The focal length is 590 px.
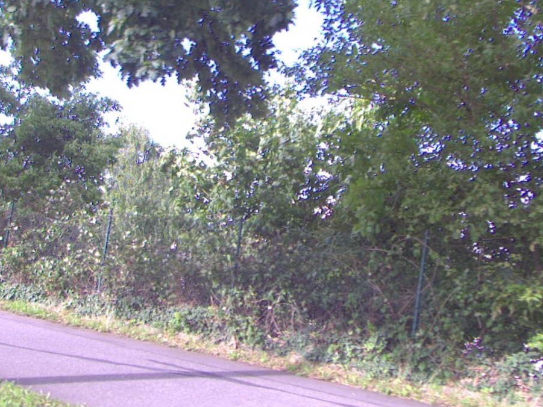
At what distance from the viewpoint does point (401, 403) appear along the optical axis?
642cm

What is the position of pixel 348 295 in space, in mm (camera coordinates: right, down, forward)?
(1067, 1245, 8334)

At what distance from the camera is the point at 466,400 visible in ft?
21.9

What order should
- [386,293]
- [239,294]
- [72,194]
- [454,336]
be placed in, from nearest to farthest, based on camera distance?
1. [454,336]
2. [386,293]
3. [239,294]
4. [72,194]

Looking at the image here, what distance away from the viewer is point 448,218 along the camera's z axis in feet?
25.6

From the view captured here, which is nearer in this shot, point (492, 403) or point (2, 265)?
point (492, 403)

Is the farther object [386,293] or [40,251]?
[40,251]

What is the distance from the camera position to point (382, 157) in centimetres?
750

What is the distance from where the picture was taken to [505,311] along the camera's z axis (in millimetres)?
7431

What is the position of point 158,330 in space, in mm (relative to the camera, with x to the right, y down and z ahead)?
(-1746, 1891, 8961)

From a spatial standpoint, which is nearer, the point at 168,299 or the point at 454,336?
the point at 454,336

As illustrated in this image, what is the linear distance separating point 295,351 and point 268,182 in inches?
167

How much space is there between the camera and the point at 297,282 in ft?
29.2

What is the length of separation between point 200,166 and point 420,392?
600 cm

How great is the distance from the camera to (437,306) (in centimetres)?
760

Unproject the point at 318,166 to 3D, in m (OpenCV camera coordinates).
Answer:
(0.86, -0.64, 11.26)

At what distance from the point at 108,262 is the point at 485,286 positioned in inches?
231

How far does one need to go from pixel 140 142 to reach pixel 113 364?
4333 cm

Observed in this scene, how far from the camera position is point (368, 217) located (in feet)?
26.8

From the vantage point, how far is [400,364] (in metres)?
7.20

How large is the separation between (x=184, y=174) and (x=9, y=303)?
393cm

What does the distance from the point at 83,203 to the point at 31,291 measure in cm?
284

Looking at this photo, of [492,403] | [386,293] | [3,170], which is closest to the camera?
[492,403]
